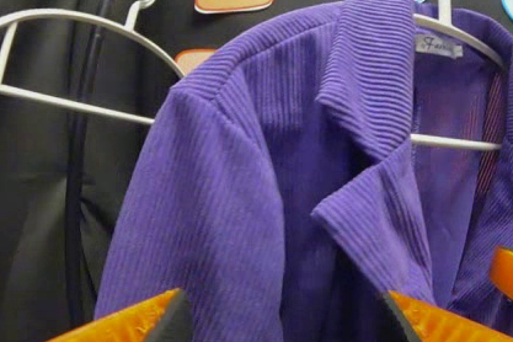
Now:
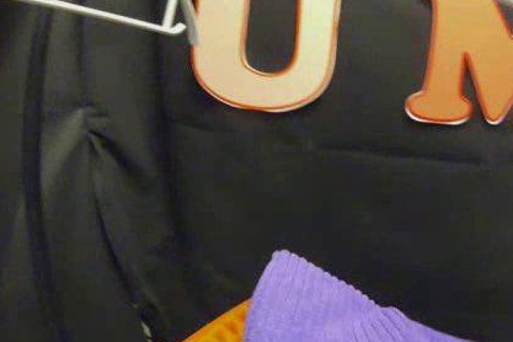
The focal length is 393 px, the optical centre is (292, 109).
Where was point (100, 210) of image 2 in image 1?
[86, 270]
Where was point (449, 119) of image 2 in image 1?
hidden
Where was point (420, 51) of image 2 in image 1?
hidden
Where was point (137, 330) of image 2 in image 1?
out of view
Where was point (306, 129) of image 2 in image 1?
hidden
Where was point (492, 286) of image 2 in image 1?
hidden
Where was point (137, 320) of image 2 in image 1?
out of view
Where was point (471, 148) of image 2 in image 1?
hidden
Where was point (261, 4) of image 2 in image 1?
hidden
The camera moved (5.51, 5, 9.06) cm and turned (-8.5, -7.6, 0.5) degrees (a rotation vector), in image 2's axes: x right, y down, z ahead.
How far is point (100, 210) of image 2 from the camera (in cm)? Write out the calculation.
Same point in image 1: (86, 270)
Lens distortion: too large to triangulate
Estimated depth ≈ 74.5 cm
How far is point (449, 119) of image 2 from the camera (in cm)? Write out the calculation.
Same point in image 1: hidden, so can't triangulate
Estimated depth ≈ 64.8 cm
